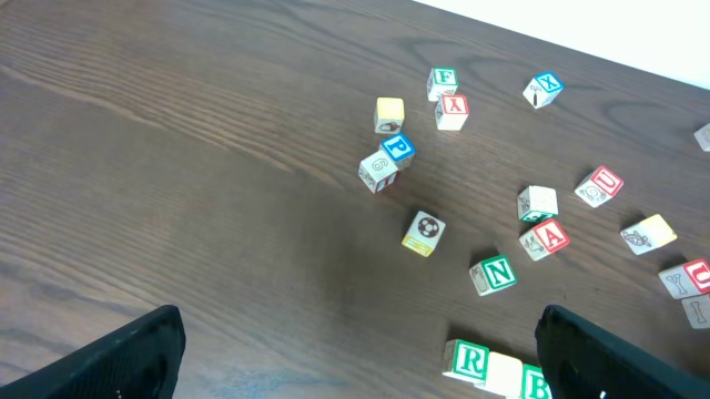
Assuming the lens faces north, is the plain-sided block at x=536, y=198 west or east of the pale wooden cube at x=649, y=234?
west
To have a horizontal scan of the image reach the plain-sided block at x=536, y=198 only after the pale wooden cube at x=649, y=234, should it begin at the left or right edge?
right
